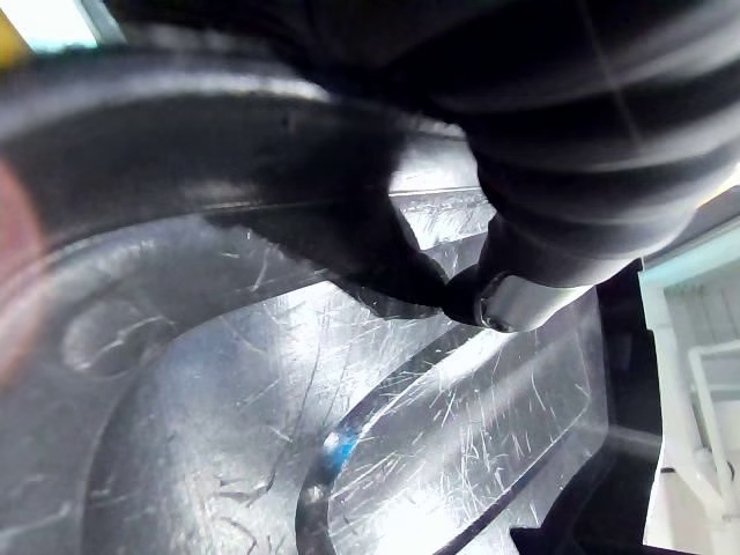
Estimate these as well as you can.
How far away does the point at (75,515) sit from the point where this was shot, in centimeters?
Roughly 8.6 centimeters
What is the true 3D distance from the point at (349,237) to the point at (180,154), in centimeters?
Roughly 5.3 centimeters
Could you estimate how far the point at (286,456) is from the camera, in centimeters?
Roughly 10.5 centimeters
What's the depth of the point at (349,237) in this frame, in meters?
Roughly 0.117 meters
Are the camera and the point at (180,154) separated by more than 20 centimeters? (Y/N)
N
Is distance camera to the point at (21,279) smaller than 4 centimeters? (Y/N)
N
